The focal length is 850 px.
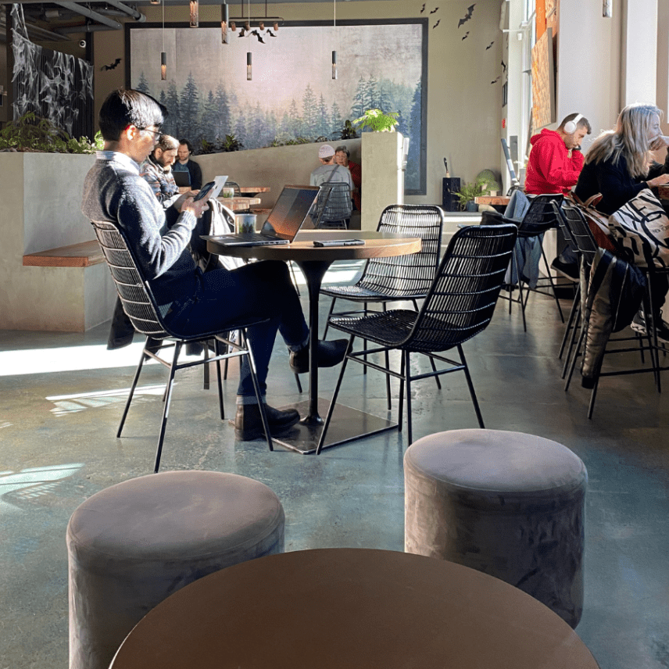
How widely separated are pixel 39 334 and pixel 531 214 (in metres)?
3.39

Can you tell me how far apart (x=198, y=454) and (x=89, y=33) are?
1556 cm

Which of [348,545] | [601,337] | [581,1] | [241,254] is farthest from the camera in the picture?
[581,1]

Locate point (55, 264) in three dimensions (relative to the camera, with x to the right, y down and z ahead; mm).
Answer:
(-1818, -456, 5503)

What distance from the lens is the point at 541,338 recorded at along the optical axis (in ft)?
18.1

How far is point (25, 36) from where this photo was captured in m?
14.2

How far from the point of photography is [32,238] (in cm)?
573

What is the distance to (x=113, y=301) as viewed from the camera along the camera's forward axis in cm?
626

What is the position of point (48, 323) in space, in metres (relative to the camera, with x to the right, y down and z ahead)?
(-1.91, -0.07, 5.62)

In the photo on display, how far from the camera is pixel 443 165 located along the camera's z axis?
16011 mm

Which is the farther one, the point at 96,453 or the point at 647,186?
the point at 647,186

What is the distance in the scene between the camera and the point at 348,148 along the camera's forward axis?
39.5 ft

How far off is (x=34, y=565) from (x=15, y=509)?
439 millimetres

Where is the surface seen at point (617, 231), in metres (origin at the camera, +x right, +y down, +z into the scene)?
(1.31, -0.48, 3.96)

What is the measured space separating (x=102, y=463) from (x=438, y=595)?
2186mm

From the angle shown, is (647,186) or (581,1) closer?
(647,186)

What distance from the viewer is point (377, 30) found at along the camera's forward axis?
15763 mm

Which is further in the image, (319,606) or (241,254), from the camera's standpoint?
(241,254)

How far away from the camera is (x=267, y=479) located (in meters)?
2.88

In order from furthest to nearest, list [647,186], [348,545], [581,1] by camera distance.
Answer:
[581,1]
[647,186]
[348,545]

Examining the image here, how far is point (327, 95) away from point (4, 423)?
1349 centimetres

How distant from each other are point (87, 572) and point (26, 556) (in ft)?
3.05

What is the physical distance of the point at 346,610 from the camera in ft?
3.42
